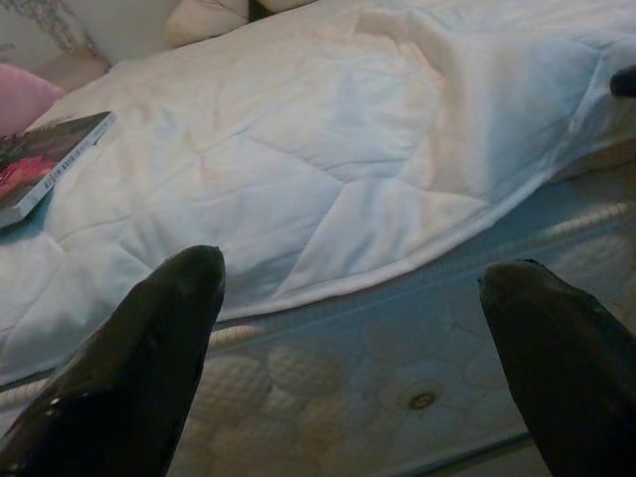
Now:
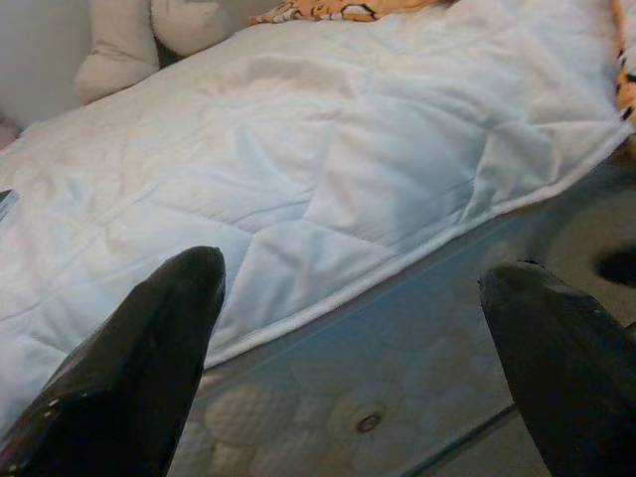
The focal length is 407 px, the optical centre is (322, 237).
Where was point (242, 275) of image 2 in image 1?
[327, 222]
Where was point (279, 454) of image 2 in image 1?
[328, 410]
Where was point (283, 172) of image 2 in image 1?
[387, 126]
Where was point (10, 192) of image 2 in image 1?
[108, 114]
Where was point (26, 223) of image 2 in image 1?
[123, 142]
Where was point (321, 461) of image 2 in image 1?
[366, 427]
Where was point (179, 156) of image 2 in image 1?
[277, 98]
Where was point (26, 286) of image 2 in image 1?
[121, 199]
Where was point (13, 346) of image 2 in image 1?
[105, 251]
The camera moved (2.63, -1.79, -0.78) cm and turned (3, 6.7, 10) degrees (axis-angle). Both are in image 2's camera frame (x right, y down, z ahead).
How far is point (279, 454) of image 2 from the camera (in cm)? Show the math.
In image 1: (328, 410)
Lens distortion: small
Without the rotation = (328, 410) rotated by (-3, -6.7, -10) degrees = (313, 436)
Shift in x = 313 − 279 = 34 px
Pixels from centre = 313 − 322 = -9 px
Depth = (focal length × move right − pixels from centre × move ahead) ÷ shift = (407 × 2.63 − (-9) × (-0.78)) ÷ 34 = (1070.41 − 7.02) ÷ 34 = 1063.39 ÷ 34 = 31.3 cm
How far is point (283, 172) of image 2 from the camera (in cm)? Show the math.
In image 1: (387, 126)
Lens distortion: small
Without the rotation = (387, 126) rotated by (-3, -6.7, -10) degrees = (321, 144)
Shift in x = 321 − 283 = 38 px
Pixels from centre = 321 − 322 = -1 px
Depth = (focal length × move right − pixels from centre × move ahead) ÷ shift = (407 × 2.63 − (-1) × (-0.78)) ÷ 38 = (1070.41 − 0.78) ÷ 38 = 1069.63 ÷ 38 = 28.1 cm
